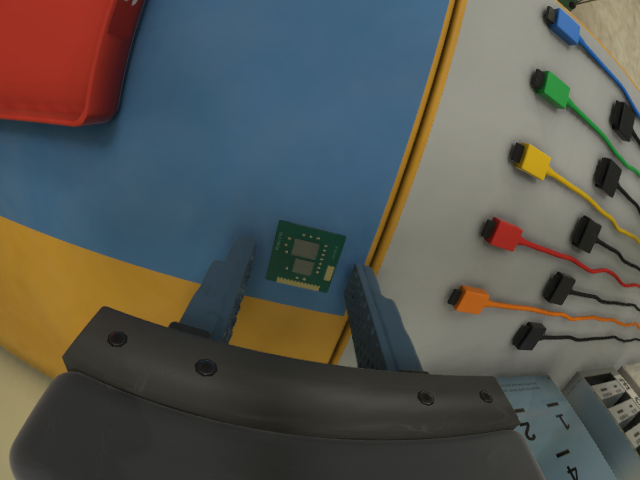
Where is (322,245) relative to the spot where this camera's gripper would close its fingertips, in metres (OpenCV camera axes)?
(0.011, -0.011, 0.008)

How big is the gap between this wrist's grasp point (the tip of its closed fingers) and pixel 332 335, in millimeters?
63

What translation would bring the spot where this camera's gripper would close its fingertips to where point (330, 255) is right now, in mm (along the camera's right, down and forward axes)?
(15, -6, 10)

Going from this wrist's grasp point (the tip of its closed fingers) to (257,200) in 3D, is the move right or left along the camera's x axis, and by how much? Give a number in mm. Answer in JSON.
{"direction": "left", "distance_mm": 23}

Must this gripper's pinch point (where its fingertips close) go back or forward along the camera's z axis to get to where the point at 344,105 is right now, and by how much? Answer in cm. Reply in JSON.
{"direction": "back", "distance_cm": 2.0}

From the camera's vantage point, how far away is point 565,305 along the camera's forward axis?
19.4 cm

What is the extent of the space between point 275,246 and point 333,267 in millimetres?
35

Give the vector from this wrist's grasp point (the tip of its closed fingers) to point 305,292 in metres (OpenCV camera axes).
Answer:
(0.001, 0.017, 0.021)

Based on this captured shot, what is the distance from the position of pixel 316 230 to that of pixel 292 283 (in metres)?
0.036

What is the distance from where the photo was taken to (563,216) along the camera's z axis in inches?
6.28

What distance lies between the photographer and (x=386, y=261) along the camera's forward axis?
6.55 inches

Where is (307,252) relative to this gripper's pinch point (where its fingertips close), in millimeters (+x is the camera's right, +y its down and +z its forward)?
(2, -8, 8)

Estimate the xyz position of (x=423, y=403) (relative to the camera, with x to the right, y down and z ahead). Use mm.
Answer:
(24, 38, 59)

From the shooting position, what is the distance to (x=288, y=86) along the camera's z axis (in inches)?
4.99

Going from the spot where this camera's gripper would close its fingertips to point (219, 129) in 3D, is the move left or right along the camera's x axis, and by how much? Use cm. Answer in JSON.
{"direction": "left", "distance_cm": 4.1}

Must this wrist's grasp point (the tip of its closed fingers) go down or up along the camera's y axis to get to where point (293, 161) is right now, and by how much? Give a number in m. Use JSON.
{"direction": "up", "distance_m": 0.053}

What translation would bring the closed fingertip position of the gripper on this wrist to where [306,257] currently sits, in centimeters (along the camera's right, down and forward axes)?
(0.2, -0.5, 0.9)

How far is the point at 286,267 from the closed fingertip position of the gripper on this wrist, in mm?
15

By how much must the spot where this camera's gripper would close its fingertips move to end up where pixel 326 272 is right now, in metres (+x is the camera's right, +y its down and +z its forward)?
(0.013, 0.004, 0.014)

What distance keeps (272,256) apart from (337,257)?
0.118 ft
